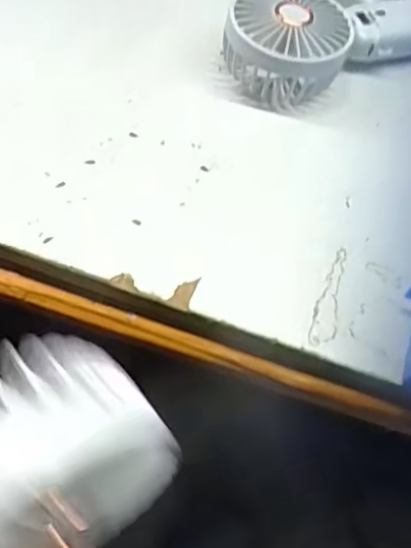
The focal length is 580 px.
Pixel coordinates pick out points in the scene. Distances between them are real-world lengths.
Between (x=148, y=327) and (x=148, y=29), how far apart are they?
29.3cm

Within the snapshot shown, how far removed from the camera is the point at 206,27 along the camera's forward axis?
1.588 feet

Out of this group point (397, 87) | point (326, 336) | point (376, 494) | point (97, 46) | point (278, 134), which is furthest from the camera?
point (376, 494)

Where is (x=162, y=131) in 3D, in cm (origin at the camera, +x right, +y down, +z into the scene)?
(-3.1, -10.0, 41.3)

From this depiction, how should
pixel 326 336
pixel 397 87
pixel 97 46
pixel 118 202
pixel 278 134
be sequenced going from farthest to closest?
pixel 97 46 → pixel 397 87 → pixel 278 134 → pixel 118 202 → pixel 326 336

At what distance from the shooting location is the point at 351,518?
2.313 feet

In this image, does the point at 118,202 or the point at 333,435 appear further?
the point at 333,435

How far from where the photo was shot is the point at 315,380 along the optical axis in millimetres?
346

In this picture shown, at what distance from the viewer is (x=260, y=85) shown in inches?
17.04

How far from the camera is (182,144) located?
0.41 metres

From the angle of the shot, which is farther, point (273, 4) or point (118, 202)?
point (273, 4)

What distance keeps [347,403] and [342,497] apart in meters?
0.42

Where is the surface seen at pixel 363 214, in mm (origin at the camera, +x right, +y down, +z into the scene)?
(104, -39, 391)

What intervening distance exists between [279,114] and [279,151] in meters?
0.04

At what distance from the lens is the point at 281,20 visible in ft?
1.39

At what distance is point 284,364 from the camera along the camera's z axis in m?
0.34

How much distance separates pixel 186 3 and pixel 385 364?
0.35m

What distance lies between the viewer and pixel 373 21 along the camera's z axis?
0.45 metres

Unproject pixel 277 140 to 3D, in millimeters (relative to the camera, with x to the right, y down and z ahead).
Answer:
(50, -93, 416)

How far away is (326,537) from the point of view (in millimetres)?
688

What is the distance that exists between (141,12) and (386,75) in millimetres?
222

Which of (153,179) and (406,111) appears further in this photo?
(406,111)

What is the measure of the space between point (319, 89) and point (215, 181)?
0.387 feet
